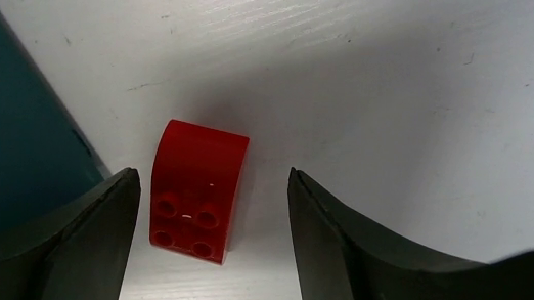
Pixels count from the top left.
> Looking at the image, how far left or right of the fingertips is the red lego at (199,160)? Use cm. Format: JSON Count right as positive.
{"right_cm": -0.4}
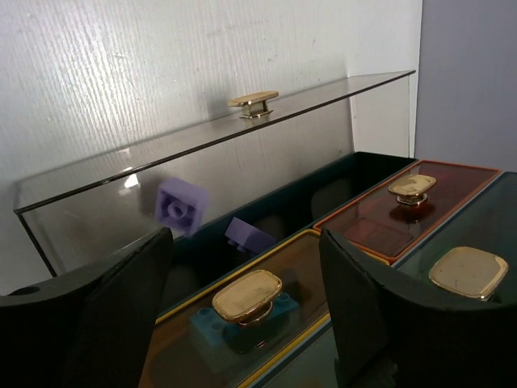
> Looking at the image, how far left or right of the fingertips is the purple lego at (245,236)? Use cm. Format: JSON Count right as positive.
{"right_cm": -0.6}
